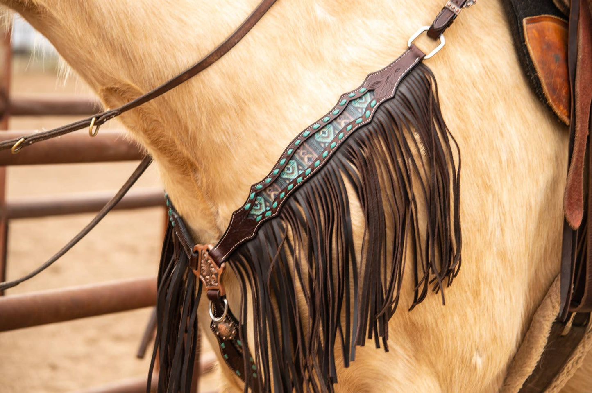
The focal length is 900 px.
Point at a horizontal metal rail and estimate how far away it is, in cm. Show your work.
Position in the image: (81, 204)
Opposite edges: (5, 209), (164, 196)
Apparent size = √((164 − 5)² + (209 − 196)²) = 160 px
Real size ≈ 43.7 cm
Depth = focal length × real size / apparent size = 900 × 43.7 / 160 = 245.8 cm
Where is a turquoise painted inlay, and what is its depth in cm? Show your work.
Position in the image: (309, 152)
Opposite edges: (248, 215), (370, 90)
Apparent size = √((370 − 248)² + (215 − 90)²) = 175 px
Real size ≈ 24.1 cm
Depth = focal length × real size / apparent size = 900 × 24.1 / 175 = 123.9 cm
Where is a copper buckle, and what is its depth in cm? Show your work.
Position in the image: (208, 269)
Opposite edges: (198, 244), (220, 295)
Apparent size = √((220 − 198)² + (295 − 244)²) = 56 px
Real size ≈ 8.1 cm
Depth = focal length × real size / apparent size = 900 × 8.1 / 56 = 130.2 cm
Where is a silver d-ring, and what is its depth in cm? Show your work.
Position in the image: (420, 32)
Opposite edges: (413, 34), (441, 47)
Apparent size = √((441 − 413)² + (47 − 34)²) = 31 px
Real size ≈ 4.4 cm
Depth = focal length × real size / apparent size = 900 × 4.4 / 31 = 127.7 cm
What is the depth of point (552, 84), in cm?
132.0
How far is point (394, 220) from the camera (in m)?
1.25
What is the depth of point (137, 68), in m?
1.25
